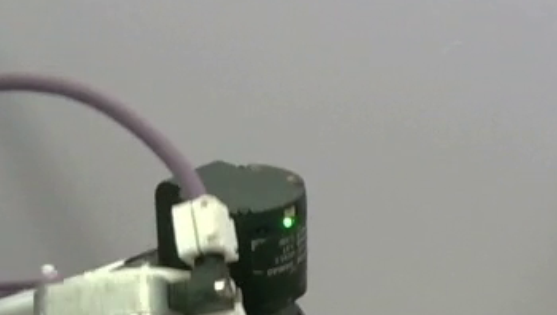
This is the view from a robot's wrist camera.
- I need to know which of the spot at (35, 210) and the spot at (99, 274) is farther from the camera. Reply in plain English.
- Between the spot at (99, 274) and the spot at (35, 210), the one that lies farther from the camera is the spot at (35, 210).
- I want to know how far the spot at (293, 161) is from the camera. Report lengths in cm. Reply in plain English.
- Along the camera's viewing axis, the spot at (293, 161) is 75.5 cm out.
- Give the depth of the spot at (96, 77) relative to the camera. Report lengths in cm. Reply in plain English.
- The spot at (96, 77) has a depth from the camera of 74.6 cm.
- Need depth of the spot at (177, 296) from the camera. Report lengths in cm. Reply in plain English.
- From the lens, the spot at (177, 296) is about 21.8 cm away.
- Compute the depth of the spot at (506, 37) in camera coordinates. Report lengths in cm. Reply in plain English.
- The camera is separated from the spot at (506, 37) by 70.5 cm.
